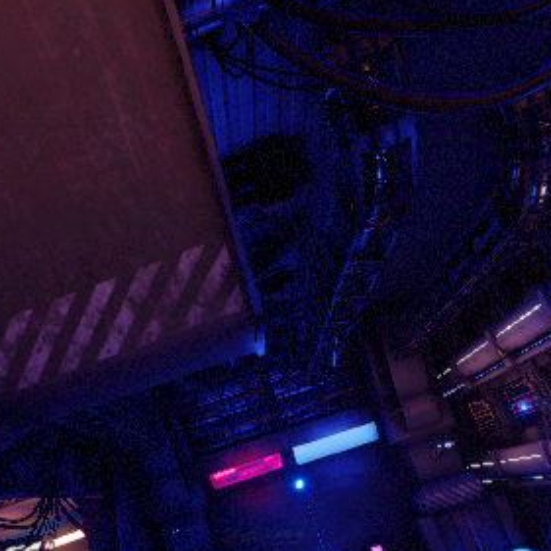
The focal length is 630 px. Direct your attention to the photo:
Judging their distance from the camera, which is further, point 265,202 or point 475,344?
point 475,344

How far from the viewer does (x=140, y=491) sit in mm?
31923

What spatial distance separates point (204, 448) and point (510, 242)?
21.3 metres

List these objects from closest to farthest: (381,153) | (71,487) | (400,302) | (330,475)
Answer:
(381,153) < (71,487) < (400,302) < (330,475)

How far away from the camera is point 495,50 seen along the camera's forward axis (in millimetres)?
14280

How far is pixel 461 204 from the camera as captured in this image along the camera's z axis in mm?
22310

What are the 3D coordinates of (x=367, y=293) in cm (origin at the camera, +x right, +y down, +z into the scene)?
(229, 60, 1755)

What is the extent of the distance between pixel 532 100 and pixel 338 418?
21701 mm

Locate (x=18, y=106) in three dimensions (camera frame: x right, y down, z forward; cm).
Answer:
(-202, -130, 482)

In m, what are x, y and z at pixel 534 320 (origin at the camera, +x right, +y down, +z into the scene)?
(8.34, 1.73, 22.86)

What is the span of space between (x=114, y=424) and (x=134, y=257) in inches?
651

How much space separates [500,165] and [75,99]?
13779mm

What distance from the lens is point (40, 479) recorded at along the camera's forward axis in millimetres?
19934

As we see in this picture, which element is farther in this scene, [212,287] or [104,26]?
[212,287]

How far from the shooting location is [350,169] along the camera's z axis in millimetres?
16701

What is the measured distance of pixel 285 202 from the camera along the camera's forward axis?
13973 millimetres

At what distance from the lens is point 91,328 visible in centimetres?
567

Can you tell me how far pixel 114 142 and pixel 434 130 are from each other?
1263cm

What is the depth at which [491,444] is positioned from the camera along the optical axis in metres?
32.3

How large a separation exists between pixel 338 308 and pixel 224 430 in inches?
686

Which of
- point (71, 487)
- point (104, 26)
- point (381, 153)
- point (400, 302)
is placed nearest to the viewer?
point (104, 26)

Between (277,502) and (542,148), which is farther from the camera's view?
(277,502)

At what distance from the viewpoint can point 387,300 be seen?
31221mm
